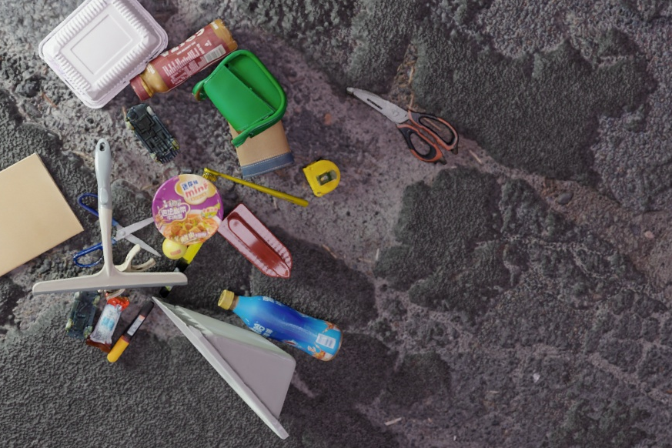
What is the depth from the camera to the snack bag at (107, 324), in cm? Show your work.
Edges: (119, 295), (96, 347)
Real size across the view ≈ 9.5 cm
Apparent size = √((119 − 96)² + (347 − 295)²) = 57 px
Focal length ≈ 710 px
Depth = focal length × real size ÷ apparent size = 710 × 9.5 ÷ 57 = 118.3 cm
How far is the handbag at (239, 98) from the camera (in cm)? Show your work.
Edges: (221, 60), (273, 125)
Real size across the view ≈ 13.2 cm
Apparent size = √((273 − 221)² + (125 − 60)²) = 83 px
Depth = focal length × real size ÷ apparent size = 710 × 13.2 ÷ 83 = 112.9 cm
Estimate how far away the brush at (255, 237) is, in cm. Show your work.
Edges: (226, 215), (289, 277)
Real size across the view ≈ 14.7 cm
Apparent size = √((289 − 226)² + (277 − 215)²) = 88 px
Depth = focal length × real size ÷ apparent size = 710 × 14.7 ÷ 88 = 118.6 cm
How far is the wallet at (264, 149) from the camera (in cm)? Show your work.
Edges: (238, 158), (287, 142)
Real size across the view ≈ 8.6 cm
Apparent size = √((287 − 238)² + (158 − 142)²) = 52 px
Depth = focal length × real size ÷ apparent size = 710 × 8.6 ÷ 52 = 117.4 cm
